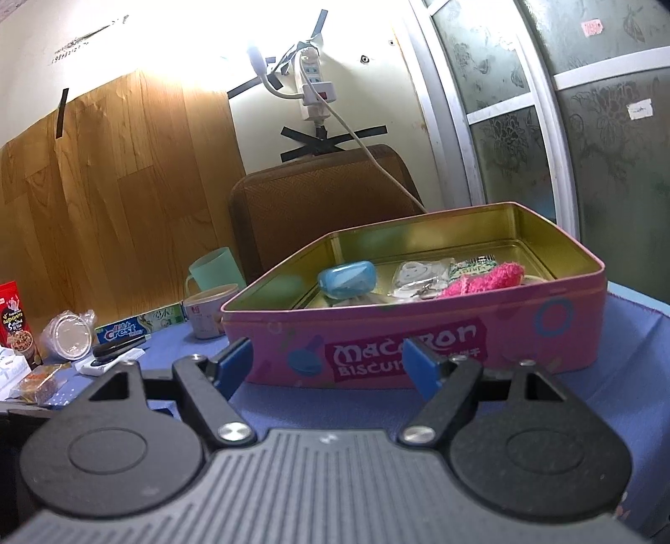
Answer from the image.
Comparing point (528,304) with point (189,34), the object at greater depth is point (189,34).
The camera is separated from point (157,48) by 48.0 cm.
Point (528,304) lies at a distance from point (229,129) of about 57.5 cm.
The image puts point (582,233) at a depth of 33.7 cm.
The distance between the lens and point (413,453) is 5.0 cm.
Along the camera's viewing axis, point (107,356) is 34.3 cm out.
